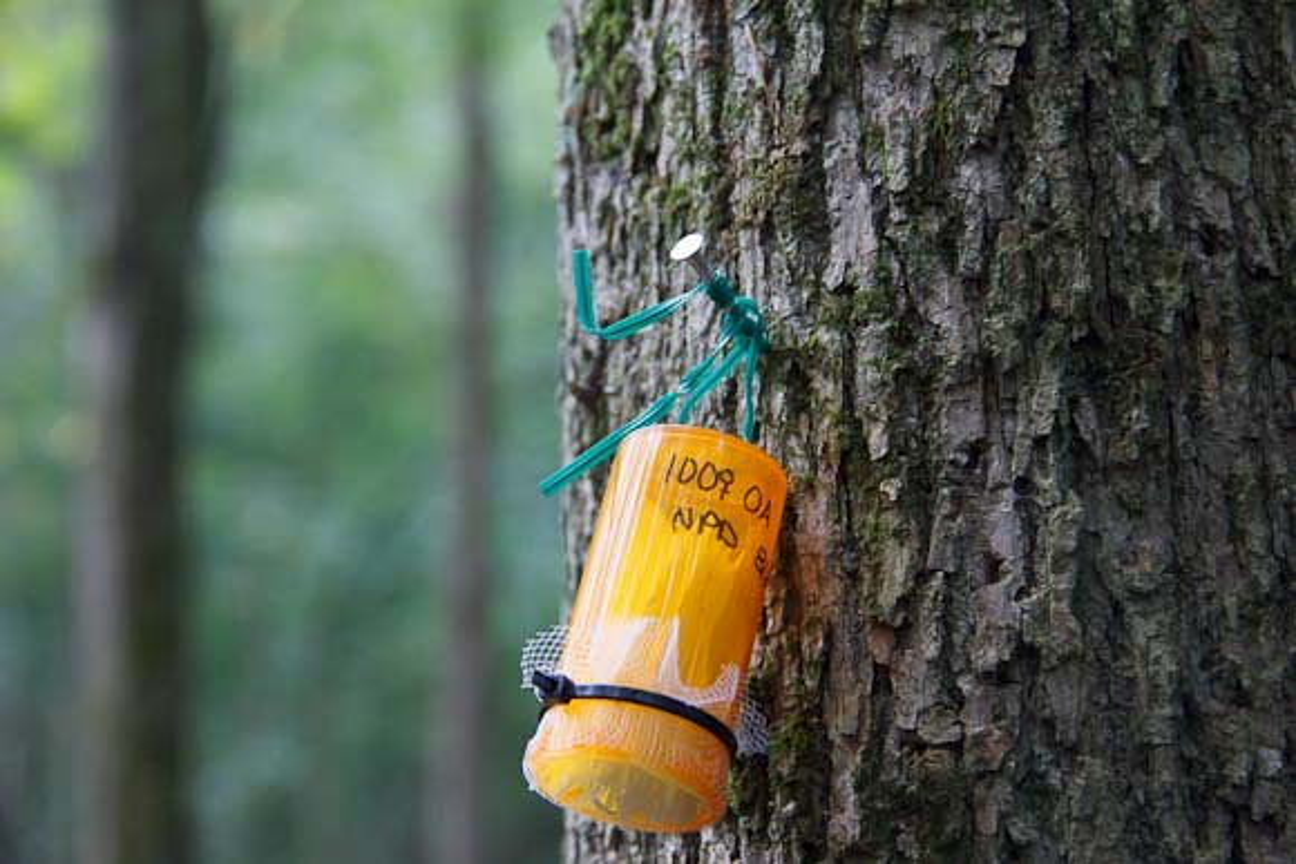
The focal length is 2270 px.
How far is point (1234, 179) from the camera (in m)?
0.498
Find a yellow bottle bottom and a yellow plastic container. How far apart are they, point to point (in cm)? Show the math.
Yellow bottle bottom: at (629, 766), depth ≈ 45.7 cm
Yellow plastic container: at (662, 628), depth ≈ 46.6 cm
Gap across the image ≈ 2.8 cm
Depth gap = 46.6 − 45.7 = 0.9 cm
Straight-line distance = √(gap across the image² + depth gap²) = √(2.8² + 0.9²) = 2.9 cm
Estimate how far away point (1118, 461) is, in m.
0.483
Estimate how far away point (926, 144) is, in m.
0.498
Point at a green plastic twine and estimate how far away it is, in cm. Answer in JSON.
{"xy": [693, 382], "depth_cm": 51.6}
